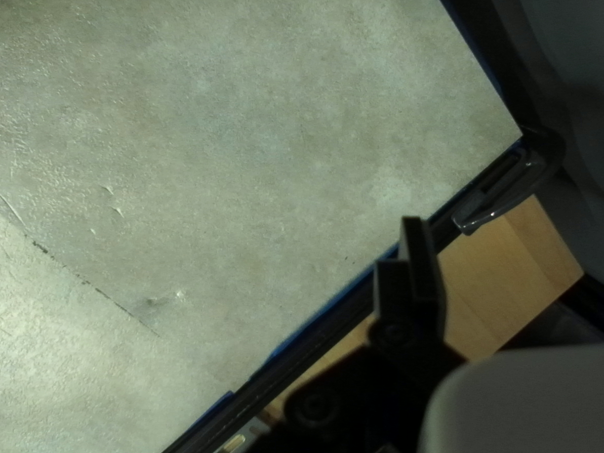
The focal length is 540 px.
Out of the point at (216, 61) and the point at (498, 392), closest to the camera is the point at (498, 392).
Going straight from the point at (498, 392) to the point at (218, 322) covers 35.4 cm.
The camera's distance to the point at (255, 81) comes out to 35.4 cm.
The point at (575, 337) appears at a camera distance of 69.2 cm.
In camera coordinates, the point at (434, 18) has a depth of 36.2 cm.
The distance between the lens and the point at (147, 346) is 40.7 cm.
Taking depth into account, the point at (434, 18) and the point at (255, 81) are 13.0 cm apart.
Seen from the camera, the point at (218, 322) lies at a depth of 41.1 cm.
